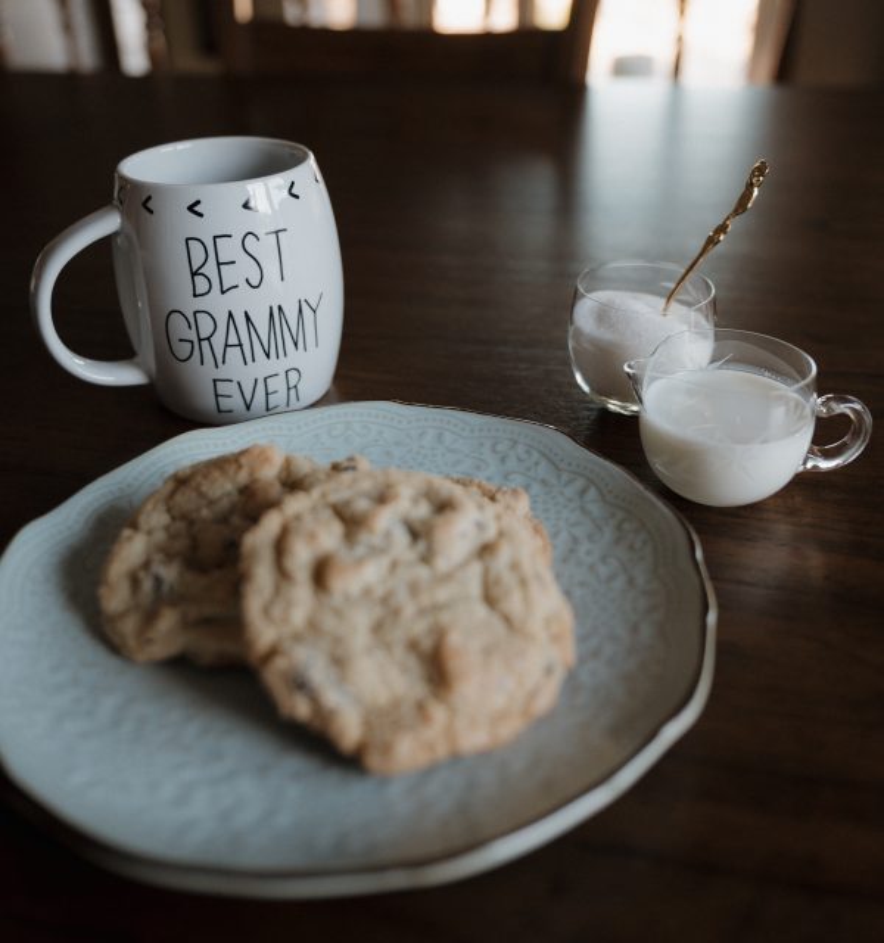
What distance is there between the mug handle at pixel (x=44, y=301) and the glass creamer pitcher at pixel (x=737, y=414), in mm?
I get 274 millimeters.
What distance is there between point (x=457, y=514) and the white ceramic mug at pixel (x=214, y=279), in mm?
I get 160 millimeters.
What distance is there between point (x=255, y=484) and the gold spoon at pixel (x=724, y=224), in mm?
I get 231 millimeters.
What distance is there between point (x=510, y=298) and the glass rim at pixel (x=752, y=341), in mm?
I get 151 millimeters.
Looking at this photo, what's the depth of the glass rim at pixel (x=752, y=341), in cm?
Roughly 58.1 centimeters.
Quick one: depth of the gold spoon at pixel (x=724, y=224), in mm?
583 millimeters.
